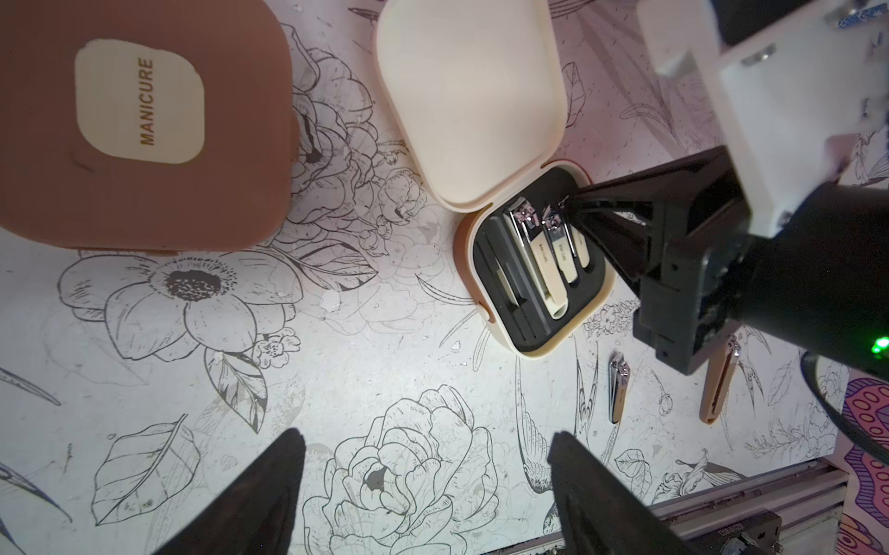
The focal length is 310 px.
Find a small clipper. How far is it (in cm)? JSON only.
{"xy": [618, 368], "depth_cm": 26.8}
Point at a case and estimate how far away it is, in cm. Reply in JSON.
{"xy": [467, 56], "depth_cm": 19.2}
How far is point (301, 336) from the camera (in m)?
0.177
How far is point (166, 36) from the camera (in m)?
0.124
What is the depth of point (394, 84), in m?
0.172
